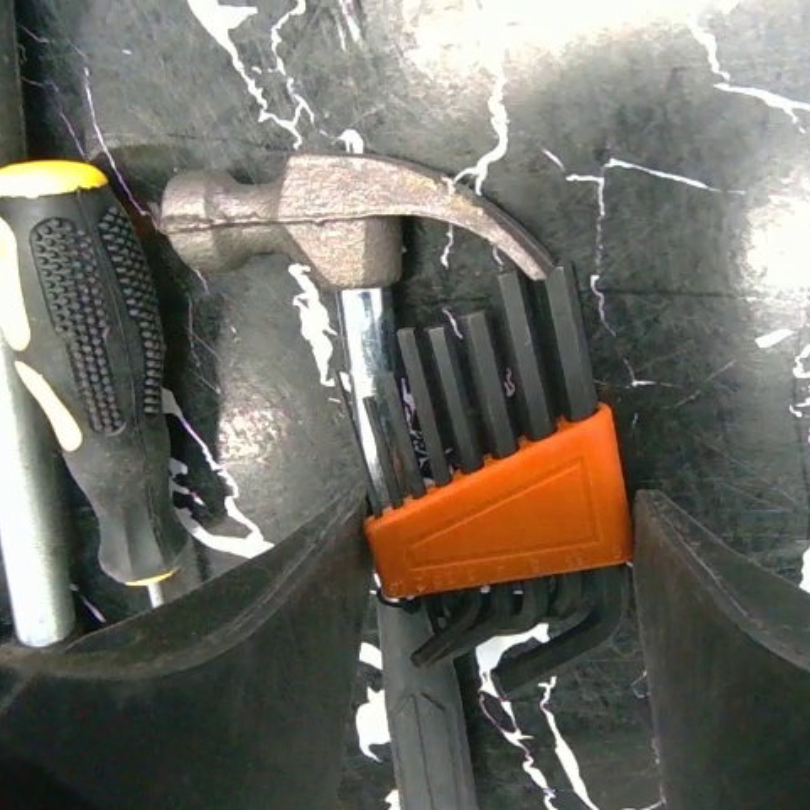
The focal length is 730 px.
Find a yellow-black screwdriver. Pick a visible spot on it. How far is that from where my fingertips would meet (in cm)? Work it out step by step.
Where the fingertips would meet: pixel (503, 506), depth ≈ 14.9 cm
Yellow-black screwdriver: pixel (71, 279), depth ≈ 12.2 cm
Ahead = object depth - fingertip depth = 12.2 - 14.9 = -2.7 cm
Right of the fingertips ≈ -7.2 cm
Down from the fingertips ≈ -4.1 cm
Distance = sqrt(ahead^2 + right^2 + down^2) = sqrt((-2.7)^2 + (-7.2)^2 + (-4.1)^2) = 8.7 cm
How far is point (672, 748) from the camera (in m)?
0.112
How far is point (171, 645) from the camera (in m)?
0.072
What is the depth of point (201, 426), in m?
0.157
